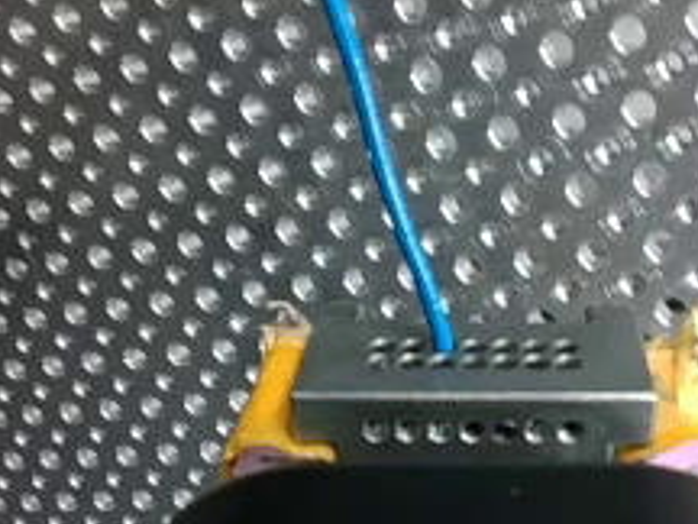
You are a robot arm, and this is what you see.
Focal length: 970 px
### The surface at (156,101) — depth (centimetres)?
32.9 centimeters

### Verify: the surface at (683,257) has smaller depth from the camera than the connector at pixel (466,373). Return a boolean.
false

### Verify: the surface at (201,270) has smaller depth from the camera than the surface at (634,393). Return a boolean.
false

